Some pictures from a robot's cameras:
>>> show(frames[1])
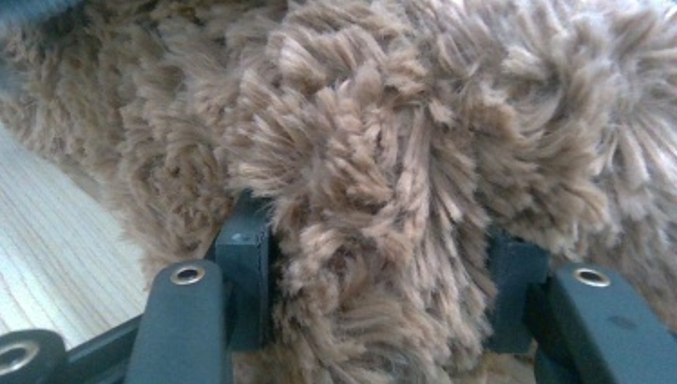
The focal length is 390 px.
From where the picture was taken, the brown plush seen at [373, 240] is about 7.1 cm away.
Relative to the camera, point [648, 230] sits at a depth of 7.3 cm.
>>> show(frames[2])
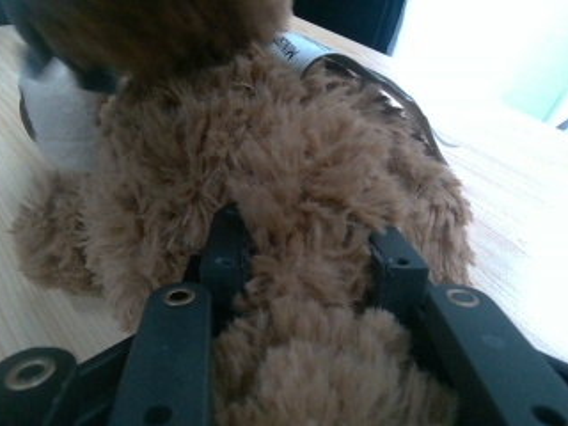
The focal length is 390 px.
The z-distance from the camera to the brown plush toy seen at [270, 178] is 9.3 cm.
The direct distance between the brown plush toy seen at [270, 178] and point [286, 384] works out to 4.6 cm.
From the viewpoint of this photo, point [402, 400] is 7.0 cm away.
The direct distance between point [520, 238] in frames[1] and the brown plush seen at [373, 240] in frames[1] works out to 2.7 cm.
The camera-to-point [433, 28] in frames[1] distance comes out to 7.2 cm.
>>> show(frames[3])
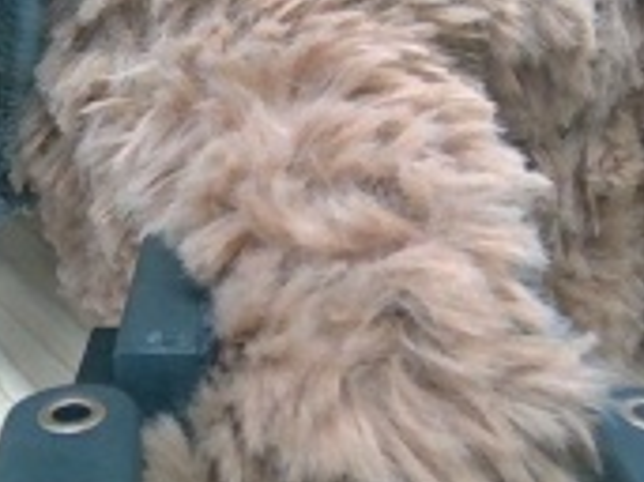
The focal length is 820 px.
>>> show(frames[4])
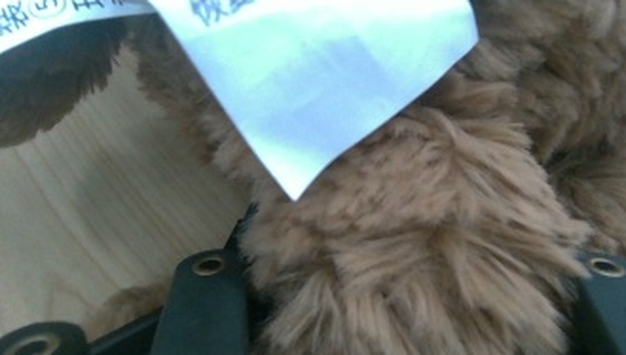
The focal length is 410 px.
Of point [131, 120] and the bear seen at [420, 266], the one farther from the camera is point [131, 120].
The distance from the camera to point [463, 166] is 6.9 cm.
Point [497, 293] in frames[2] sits 22.2 cm from the camera.
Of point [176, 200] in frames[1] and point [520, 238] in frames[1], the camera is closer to point [520, 238] in frames[1].
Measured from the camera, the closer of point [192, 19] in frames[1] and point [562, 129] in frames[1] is point [562, 129] in frames[1].
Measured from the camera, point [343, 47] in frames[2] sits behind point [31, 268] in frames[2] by 35.0 cm.
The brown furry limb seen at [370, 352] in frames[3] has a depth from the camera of 7.3 cm.
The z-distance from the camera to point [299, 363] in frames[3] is 7.3 cm.
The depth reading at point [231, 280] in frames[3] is 8.0 cm.
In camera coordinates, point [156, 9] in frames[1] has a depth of 9.5 cm.
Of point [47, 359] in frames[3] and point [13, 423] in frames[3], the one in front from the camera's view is point [13, 423] in frames[3].
